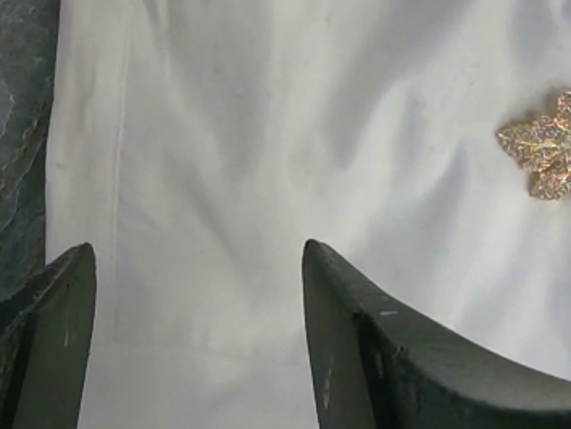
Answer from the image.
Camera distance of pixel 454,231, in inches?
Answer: Roughly 9.0 in
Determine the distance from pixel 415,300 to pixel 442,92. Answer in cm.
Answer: Roughly 7.3 cm
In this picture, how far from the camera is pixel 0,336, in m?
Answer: Roughly 0.087 m
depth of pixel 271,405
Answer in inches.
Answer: Roughly 8.7 in
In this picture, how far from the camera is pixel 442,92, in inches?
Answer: Roughly 8.9 in
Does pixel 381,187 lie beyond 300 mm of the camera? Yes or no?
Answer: No
